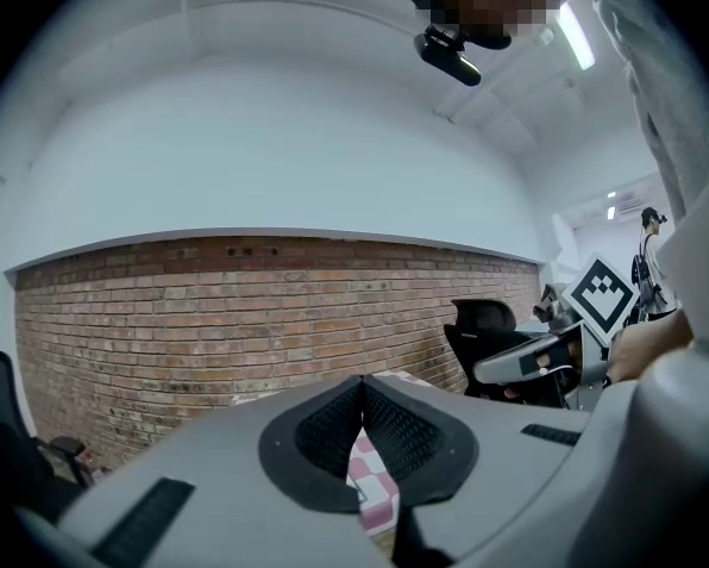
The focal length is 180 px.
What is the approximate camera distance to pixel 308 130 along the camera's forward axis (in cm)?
75.8

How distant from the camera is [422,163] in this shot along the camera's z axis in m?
1.01

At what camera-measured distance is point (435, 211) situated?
3.201ft

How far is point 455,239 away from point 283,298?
1014 mm

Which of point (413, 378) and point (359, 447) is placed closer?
point (359, 447)

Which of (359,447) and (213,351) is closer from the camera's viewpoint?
(359,447)

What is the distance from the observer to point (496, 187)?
1371 millimetres

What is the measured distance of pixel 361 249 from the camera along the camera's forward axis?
91.1 centimetres

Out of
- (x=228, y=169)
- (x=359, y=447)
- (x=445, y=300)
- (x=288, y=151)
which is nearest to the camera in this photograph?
(x=359, y=447)

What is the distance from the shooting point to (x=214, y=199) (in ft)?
1.90

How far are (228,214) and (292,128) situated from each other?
567 mm

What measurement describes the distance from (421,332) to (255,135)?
135.9 cm

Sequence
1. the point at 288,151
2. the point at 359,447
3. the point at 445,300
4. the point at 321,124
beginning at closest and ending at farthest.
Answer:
1. the point at 359,447
2. the point at 288,151
3. the point at 321,124
4. the point at 445,300

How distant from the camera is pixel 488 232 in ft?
3.85

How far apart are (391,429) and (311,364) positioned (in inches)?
30.34

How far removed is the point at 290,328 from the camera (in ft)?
2.46

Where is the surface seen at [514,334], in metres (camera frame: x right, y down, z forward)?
(0.609, 0.189, 0.533)

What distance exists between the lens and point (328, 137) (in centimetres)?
79.2

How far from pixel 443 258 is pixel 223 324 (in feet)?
4.17

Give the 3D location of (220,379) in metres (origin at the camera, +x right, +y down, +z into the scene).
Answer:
(-0.574, 0.403, 0.612)

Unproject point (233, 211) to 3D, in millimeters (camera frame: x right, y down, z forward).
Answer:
(-471, -285, 604)

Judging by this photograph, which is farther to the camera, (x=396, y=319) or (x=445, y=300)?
(x=445, y=300)

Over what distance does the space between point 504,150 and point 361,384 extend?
332.0 centimetres
